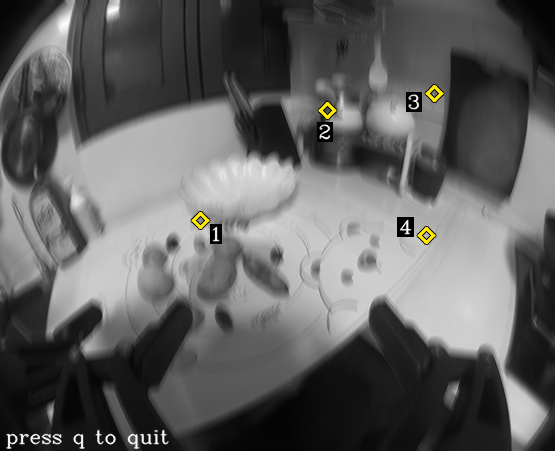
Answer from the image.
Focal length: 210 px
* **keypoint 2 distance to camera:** 58.6 centimeters
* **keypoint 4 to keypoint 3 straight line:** 47.4 centimeters
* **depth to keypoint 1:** 46.6 centimeters
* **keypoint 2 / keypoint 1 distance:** 51.3 centimeters
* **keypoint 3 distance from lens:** 41.9 centimeters
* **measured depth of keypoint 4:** 38.9 centimeters
